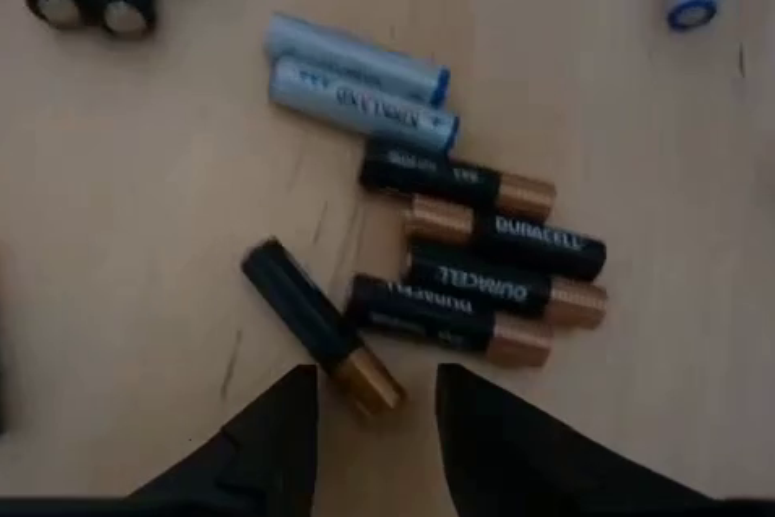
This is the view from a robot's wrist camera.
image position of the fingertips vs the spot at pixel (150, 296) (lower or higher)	lower
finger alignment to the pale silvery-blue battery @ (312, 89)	1.3 cm left; 5.9 cm up
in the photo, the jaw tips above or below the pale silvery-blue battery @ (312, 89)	below
